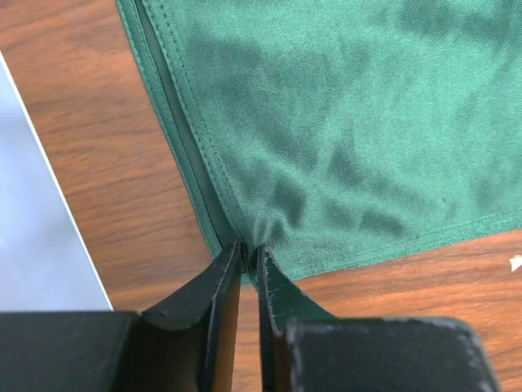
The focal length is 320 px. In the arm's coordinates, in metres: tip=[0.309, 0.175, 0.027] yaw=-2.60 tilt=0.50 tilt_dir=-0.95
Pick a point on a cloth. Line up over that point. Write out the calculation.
Cloth: at (343, 134)
Going straight down, the gripper lands at: (250, 237)
Error right in the image ≈ 0.042 m
Error up in the image ≈ 0.053 m
Image right, in the arm's axes = (cos(yaw), sin(yaw)) = (cos(-2.60), sin(-2.60)) = (-0.857, -0.516)
Image up, in the arm's axes = (-sin(yaw), cos(yaw)) = (0.516, -0.857)
Move = error right · image right + error up · image up = 0.042 · (-0.857, -0.516) + 0.053 · (0.516, -0.857) = (-0.009, -0.067) m
Target = tip + move = (0.309, 0.175) + (-0.009, -0.067) = (0.300, 0.108) m
Length of the move = √((-0.009)² + (-0.067)²) = 0.068 m
Already lined up (within 0.02 m)? 0.068 ≥ 0.02, so no
